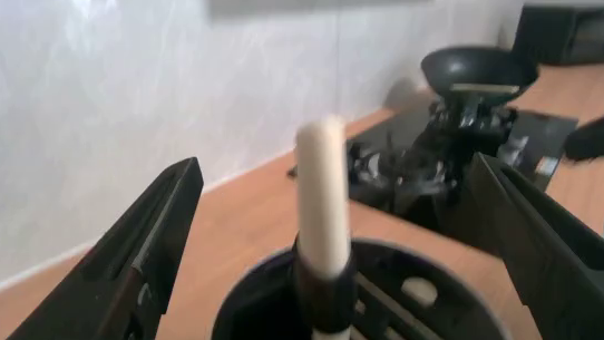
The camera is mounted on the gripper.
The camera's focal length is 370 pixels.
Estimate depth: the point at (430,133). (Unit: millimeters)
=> 786 millimeters.
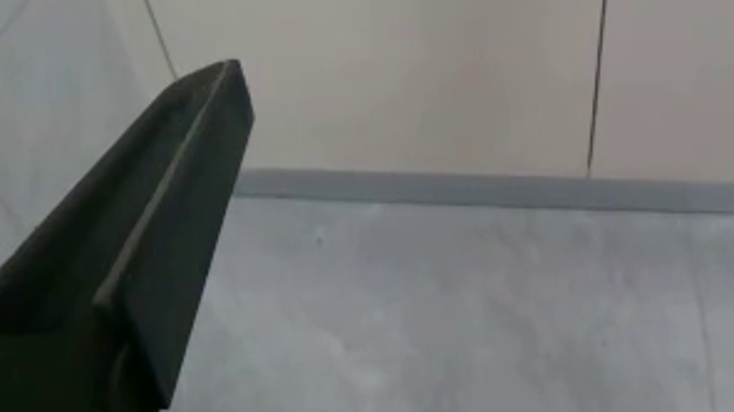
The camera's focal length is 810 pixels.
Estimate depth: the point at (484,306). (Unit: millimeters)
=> 911 millimeters.
